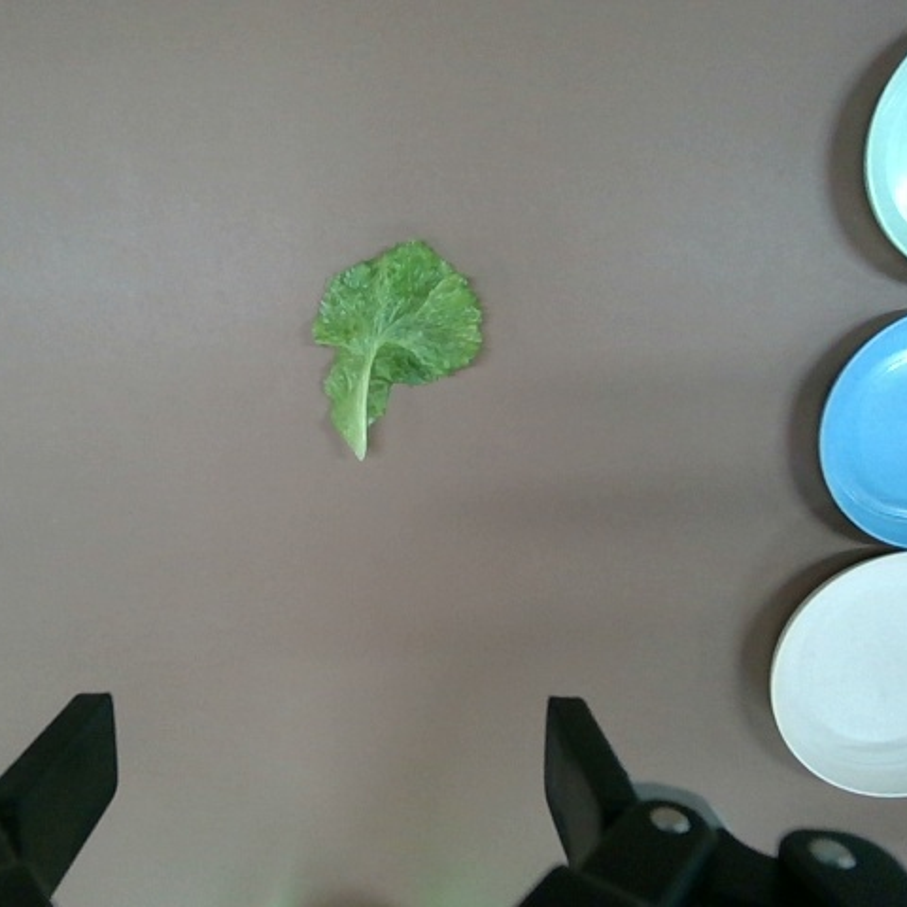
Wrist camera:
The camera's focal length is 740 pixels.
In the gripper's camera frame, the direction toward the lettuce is up.
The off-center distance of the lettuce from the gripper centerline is 2.9 centimeters right.
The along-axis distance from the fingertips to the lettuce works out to 42.3 centimeters.
